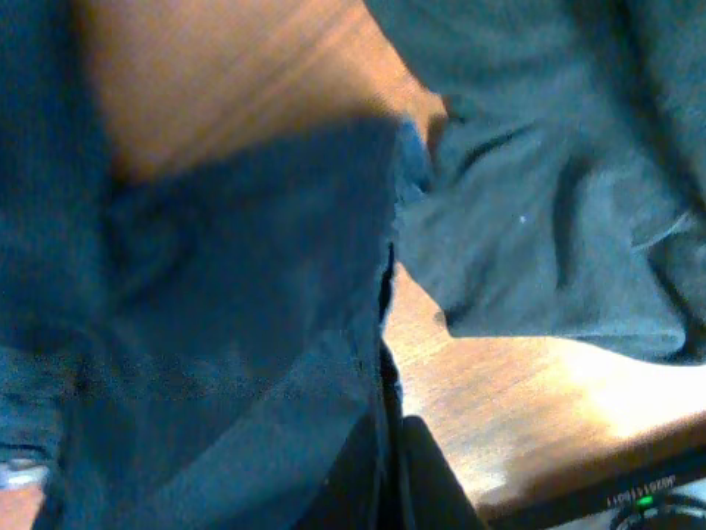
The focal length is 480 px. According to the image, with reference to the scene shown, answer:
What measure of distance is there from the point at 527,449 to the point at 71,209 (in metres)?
0.347

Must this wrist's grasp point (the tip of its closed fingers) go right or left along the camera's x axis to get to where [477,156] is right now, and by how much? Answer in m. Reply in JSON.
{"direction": "right", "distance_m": 0.059}

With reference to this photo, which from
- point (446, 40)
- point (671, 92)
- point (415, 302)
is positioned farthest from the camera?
point (415, 302)

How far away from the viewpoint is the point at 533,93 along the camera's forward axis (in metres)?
0.226

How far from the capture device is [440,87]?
0.246 m

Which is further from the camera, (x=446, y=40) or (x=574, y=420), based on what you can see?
(x=574, y=420)

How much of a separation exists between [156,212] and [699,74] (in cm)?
30.8

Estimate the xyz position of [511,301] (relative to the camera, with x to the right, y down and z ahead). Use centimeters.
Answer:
(9.1, 2.1, 26.8)

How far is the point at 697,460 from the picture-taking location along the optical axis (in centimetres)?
27.8

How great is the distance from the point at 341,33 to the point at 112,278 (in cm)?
23.3

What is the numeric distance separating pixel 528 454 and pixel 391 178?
0.699ft

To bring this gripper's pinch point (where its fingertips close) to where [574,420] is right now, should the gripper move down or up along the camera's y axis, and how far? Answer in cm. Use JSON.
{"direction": "down", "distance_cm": 6.7}

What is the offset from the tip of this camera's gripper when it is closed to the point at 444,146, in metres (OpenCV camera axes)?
(0.043, -0.098, 0.160)

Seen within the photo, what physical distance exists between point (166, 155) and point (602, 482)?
361mm

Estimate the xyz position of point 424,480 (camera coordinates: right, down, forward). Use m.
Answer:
(0.010, 0.030, 0.065)

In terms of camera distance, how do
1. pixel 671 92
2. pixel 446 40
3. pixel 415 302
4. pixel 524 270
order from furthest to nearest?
1. pixel 415 302
2. pixel 524 270
3. pixel 446 40
4. pixel 671 92

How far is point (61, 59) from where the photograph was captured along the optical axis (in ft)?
0.968

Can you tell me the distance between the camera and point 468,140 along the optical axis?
24.7 cm

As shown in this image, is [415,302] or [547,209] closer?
[547,209]

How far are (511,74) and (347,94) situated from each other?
3.44 inches

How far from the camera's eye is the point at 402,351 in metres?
0.317

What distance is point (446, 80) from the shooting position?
0.243 meters

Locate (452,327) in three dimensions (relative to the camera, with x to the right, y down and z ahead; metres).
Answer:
(0.063, 0.039, 0.296)

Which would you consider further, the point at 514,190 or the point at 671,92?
the point at 514,190

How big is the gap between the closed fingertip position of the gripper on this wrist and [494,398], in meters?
0.241

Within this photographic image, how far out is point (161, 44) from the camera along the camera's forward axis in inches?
11.12

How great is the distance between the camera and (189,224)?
32.3 cm
